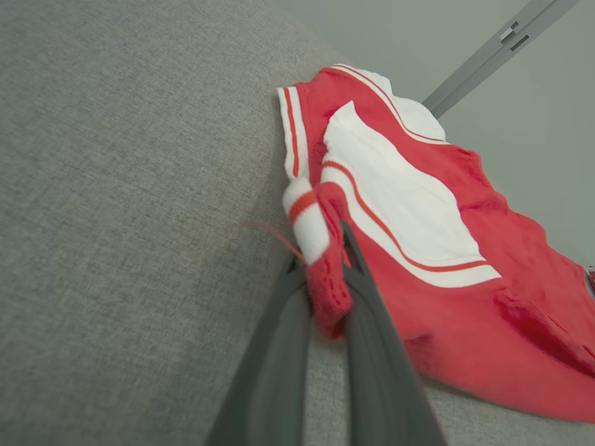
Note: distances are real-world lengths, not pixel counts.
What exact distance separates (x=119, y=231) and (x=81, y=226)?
0.44 inches

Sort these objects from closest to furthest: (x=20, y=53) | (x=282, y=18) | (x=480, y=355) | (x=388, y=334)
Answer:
1. (x=388, y=334)
2. (x=20, y=53)
3. (x=480, y=355)
4. (x=282, y=18)

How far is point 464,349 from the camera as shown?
5.74 inches

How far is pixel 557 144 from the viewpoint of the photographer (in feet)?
2.084

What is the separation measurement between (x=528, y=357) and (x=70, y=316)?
226 millimetres

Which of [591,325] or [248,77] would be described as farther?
[591,325]

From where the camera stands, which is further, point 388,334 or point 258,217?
point 258,217

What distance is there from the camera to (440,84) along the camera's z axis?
1.923 feet

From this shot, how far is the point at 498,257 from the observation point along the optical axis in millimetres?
221

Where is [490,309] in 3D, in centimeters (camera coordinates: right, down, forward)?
(11.5, 5.2, 17.3)

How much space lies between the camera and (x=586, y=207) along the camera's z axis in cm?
74.3

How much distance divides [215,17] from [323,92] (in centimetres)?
8.8

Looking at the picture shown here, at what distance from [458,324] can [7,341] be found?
0.177 metres

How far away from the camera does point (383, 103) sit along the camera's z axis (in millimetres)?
234

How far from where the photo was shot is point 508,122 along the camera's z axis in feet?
2.040

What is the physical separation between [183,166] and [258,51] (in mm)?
123

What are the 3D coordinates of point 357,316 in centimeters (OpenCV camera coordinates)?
(1.4, 2.1, 6.9)

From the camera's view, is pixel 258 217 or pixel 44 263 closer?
pixel 44 263

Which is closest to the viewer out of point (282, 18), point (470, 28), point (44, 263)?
point (44, 263)

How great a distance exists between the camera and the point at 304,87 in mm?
195

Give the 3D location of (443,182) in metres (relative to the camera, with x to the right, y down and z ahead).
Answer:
(0.114, -0.032, 0.229)

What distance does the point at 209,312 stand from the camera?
0.362 feet

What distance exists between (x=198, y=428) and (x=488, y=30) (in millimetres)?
688
